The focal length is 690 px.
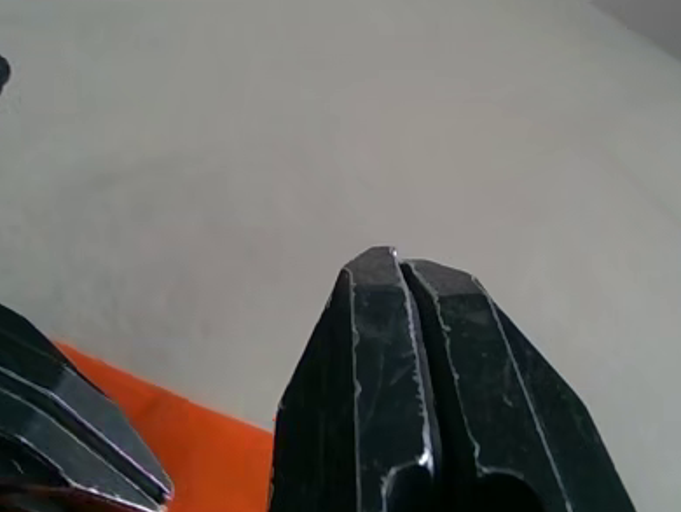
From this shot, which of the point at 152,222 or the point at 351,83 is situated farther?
the point at 351,83

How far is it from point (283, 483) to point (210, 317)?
0.10 m

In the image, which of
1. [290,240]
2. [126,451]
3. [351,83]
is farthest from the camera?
[351,83]

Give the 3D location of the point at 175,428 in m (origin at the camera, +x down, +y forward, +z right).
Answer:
(0.035, 0.143, -0.033)

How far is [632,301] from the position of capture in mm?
167

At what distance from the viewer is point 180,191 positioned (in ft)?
0.59

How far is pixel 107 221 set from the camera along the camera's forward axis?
0.564 feet

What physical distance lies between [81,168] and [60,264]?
1.21 inches

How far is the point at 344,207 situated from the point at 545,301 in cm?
5.6

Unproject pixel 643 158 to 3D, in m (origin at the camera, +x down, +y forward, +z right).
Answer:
(-0.028, 0.193, 0.087)

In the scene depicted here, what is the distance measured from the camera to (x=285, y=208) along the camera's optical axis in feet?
0.58

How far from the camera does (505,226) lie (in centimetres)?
17.8

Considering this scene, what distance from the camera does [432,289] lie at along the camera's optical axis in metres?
0.08

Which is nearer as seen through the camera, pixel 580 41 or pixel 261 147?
pixel 261 147

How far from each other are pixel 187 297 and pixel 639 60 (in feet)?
0.54

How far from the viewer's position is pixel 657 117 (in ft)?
0.66

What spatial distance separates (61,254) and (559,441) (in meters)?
0.14

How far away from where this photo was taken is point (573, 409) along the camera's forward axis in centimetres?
6.8

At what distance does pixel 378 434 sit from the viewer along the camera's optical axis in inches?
2.46

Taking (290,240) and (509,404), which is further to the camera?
(290,240)

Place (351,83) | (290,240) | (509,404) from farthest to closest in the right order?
(351,83), (290,240), (509,404)

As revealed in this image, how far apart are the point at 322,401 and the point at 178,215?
0.12 metres

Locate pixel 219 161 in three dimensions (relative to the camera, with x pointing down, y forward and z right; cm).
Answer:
(-2.6, 18.6, -3.3)
